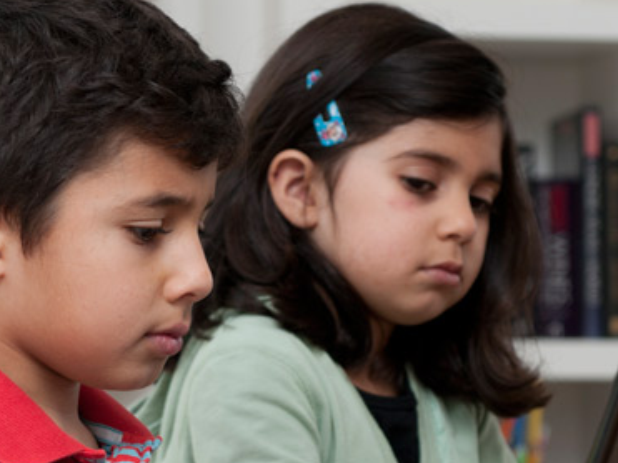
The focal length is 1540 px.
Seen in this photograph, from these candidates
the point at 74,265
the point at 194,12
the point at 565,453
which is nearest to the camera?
the point at 74,265

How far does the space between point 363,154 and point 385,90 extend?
2.6 inches

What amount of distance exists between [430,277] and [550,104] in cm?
113

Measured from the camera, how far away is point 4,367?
1027 millimetres

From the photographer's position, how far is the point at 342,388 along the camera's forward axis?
1.47m

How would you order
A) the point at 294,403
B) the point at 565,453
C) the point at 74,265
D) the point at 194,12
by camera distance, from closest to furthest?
the point at 74,265, the point at 294,403, the point at 194,12, the point at 565,453

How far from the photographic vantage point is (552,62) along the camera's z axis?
2.56 meters

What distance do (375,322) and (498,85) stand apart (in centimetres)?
27

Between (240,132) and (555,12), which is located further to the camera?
(555,12)

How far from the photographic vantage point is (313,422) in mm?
1396

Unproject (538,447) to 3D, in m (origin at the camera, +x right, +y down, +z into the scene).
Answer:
(0.35, 0.33, 2.38)

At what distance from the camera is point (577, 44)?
233cm

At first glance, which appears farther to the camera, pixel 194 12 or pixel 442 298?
pixel 194 12

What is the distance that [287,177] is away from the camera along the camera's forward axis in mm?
1558

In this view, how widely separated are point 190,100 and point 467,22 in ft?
4.12

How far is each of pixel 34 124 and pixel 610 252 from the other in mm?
1452

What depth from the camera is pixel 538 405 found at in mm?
1673

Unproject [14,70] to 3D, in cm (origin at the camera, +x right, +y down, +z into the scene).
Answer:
(-20, -11, 103)

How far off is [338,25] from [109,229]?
654mm

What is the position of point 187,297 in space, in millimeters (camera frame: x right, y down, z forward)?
(-80, 43, 1009)

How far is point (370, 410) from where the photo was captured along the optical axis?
60.5 inches

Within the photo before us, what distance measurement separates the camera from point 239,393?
1361 millimetres
